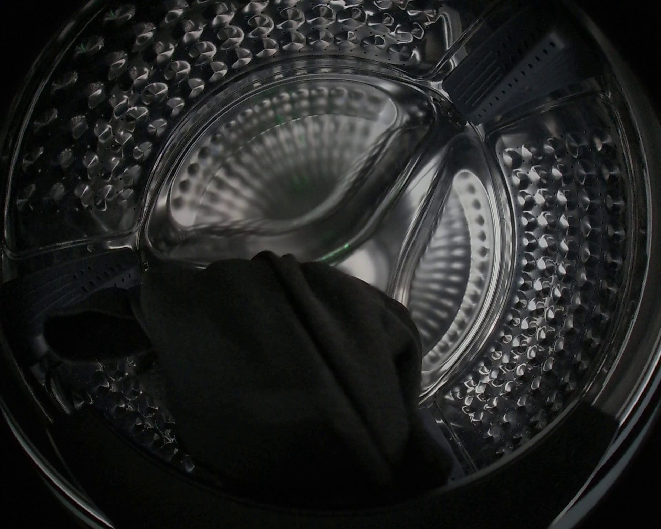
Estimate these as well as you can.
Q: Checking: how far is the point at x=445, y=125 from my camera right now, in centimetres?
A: The camera sees the point at x=445, y=125 at a depth of 15.6 centimetres.
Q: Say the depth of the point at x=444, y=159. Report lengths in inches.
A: The point at x=444, y=159 appears at a camera distance of 6.5 inches.
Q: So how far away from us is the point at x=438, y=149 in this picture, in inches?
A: In camera coordinates, the point at x=438, y=149 has a depth of 6.3 inches.
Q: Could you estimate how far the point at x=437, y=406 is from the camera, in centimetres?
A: From the lens, the point at x=437, y=406 is about 20.6 centimetres away.
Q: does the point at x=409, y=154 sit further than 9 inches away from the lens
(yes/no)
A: no
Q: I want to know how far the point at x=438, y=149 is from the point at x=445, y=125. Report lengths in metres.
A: Straight-line distance, the point at x=438, y=149 to the point at x=445, y=125: 0.042 metres.
